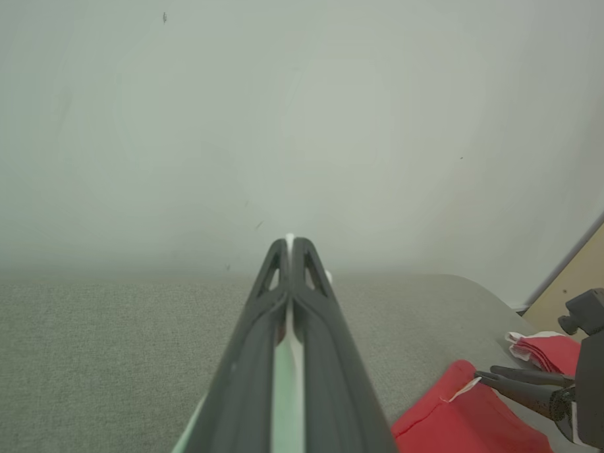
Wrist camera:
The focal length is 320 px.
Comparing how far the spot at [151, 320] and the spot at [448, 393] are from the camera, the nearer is the spot at [151, 320].
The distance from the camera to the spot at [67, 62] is 324 millimetres.
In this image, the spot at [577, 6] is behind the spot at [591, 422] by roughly 363 millimetres.
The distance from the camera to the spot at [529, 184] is 836 millimetres.
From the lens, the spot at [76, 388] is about 204 millimetres away.
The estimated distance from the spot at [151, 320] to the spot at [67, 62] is 286 millimetres.
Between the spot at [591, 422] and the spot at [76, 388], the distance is 376 millimetres.
